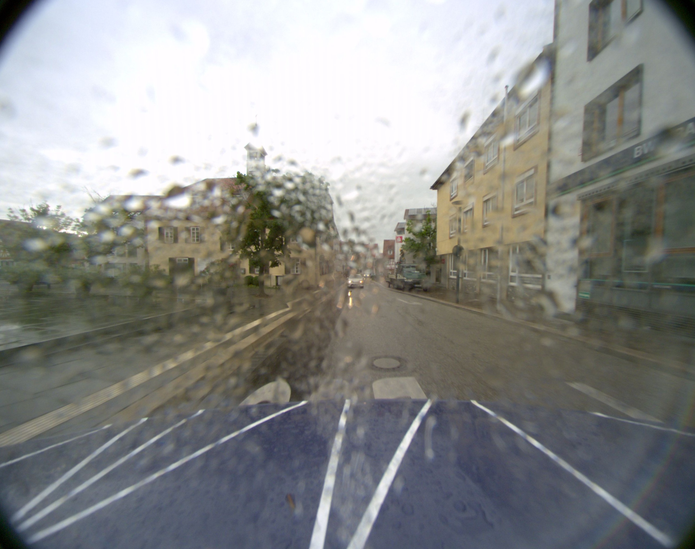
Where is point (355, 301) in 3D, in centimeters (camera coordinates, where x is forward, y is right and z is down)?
(1445, 39, 143)

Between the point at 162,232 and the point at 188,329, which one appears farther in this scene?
the point at 162,232

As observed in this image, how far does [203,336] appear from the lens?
6179 mm

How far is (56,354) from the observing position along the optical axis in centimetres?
452

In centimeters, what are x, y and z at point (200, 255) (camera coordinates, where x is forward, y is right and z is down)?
(2355, -1435, -212)

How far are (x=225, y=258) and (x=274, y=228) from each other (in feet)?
45.0

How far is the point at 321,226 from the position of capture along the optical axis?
43.5ft

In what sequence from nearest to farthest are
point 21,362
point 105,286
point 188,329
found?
point 21,362, point 188,329, point 105,286

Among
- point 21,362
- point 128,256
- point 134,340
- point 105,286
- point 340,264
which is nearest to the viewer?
point 21,362

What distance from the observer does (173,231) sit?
2358cm

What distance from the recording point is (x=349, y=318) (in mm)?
9167

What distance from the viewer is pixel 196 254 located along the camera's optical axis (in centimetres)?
2358

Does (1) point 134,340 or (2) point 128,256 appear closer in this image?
(1) point 134,340

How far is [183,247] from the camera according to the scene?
77.5 feet

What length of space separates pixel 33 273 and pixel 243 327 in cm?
1550

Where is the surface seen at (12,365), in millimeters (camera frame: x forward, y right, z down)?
(3951, -5447, 1430)

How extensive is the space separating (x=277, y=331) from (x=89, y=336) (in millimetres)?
3894

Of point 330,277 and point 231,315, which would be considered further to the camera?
point 330,277

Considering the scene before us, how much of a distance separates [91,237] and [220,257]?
610 inches

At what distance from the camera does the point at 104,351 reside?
4.91 meters

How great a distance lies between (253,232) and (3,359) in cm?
1006

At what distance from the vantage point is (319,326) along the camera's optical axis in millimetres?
8035

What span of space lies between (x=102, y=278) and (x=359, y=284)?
19651mm
